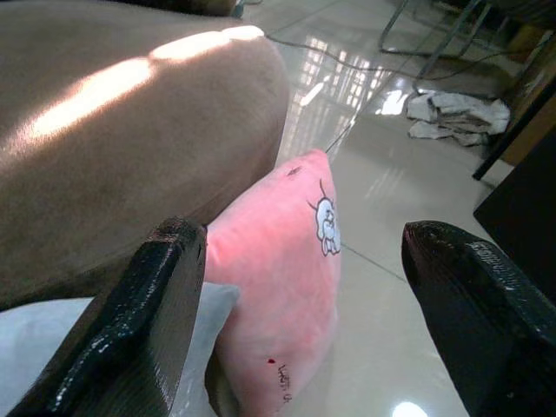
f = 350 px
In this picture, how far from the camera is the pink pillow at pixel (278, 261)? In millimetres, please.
Roughly 399 millimetres.

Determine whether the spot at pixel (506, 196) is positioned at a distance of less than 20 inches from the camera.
Nope.

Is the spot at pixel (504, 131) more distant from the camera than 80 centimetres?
Yep.

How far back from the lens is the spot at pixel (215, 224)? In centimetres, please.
That's 38.2 centimetres.

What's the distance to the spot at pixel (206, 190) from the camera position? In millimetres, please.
Close to 403 millimetres.

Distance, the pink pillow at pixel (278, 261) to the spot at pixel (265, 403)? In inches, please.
Approximately 9.9 inches.

